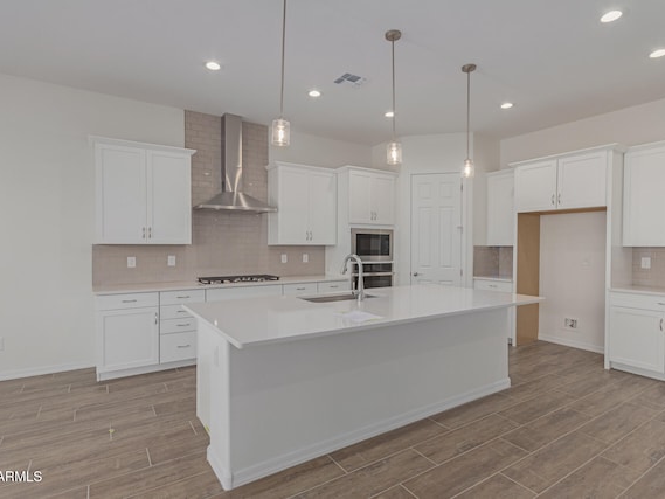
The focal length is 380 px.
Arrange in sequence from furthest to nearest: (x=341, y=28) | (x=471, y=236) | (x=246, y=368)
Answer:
(x=471, y=236) → (x=341, y=28) → (x=246, y=368)

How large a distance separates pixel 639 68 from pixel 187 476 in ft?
15.5

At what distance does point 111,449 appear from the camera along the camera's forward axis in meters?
2.46

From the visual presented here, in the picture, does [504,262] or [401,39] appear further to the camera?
[504,262]

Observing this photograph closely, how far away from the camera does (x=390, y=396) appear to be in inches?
107

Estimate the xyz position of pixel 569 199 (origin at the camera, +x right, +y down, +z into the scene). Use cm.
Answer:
(273, -58, 436)

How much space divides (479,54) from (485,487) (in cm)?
315

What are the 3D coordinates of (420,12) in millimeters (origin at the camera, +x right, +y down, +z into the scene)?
(597, -1617, 2577)

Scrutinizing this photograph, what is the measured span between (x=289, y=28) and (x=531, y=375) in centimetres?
387

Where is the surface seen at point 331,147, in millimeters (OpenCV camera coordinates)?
(-17, -1534, 5703)

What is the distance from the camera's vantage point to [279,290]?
4.50 meters

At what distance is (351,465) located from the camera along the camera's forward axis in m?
2.28

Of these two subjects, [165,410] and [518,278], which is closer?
[165,410]

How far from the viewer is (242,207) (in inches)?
175

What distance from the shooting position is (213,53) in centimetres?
314

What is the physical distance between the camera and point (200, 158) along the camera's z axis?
4.62 meters

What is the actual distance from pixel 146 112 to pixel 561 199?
16.0ft

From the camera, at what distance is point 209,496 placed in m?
2.01

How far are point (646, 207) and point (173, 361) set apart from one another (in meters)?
5.21

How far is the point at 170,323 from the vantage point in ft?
12.9

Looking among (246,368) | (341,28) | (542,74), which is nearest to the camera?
(246,368)

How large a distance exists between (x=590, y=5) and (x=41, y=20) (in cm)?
377

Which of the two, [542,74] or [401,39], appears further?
[542,74]
